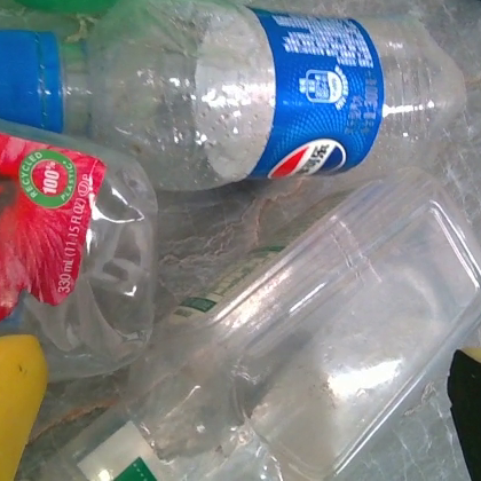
**Question:** Should I tell a person facing the camera to turn to their left from the blue-label bottle @ (276, 103) to find the red-flower bottle @ (1, 229)?
**Answer:** No.

**Question:** Of the red-flower bottle @ (1, 229) and the blue-label bottle @ (276, 103), how many sit further left in the photo than the blue-label bottle @ (276, 103): one or none?
**Answer:** One.

